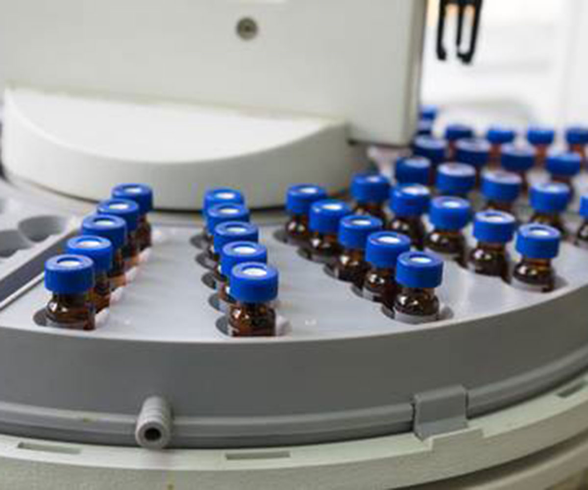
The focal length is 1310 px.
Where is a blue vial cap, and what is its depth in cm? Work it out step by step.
Location: (69, 274)
Edge pixels: (44, 275), (93, 273)
Apparent size = sqrt((93 - 44)**2 + (275 - 273)**2) = 49 px
Actual size ~ 1.1 cm
Depth = focal length * actual size / apparent size = 1310 * 1.1 / 49 = 29.4 cm
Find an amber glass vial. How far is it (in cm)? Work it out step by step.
Location: (70, 292)
Edge pixels: (67, 254), (72, 329)
Apparent size = sqrt((72 - 67)**2 + (329 - 254)**2) = 75 px
Actual size ~ 1.8 cm
Depth = focal length * actual size / apparent size = 1310 * 1.8 / 75 = 31.4 cm
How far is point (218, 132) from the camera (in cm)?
40.8
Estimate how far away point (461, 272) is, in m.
0.360
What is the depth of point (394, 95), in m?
0.414
